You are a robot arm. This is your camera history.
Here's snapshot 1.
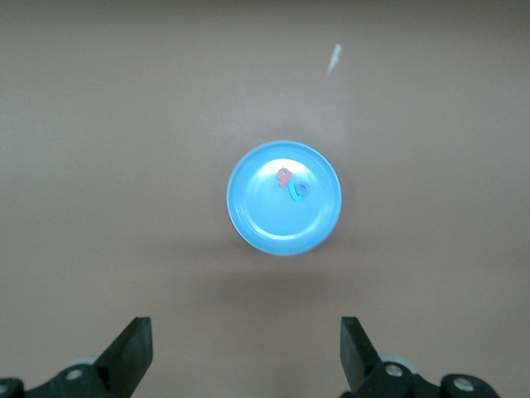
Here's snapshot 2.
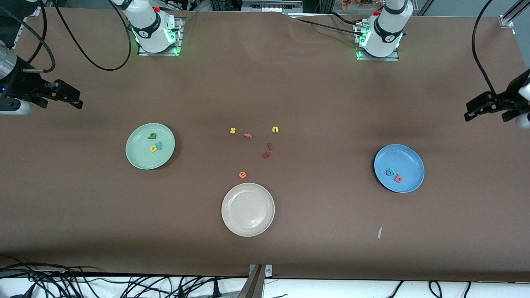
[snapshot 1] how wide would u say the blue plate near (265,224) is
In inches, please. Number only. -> 7.9
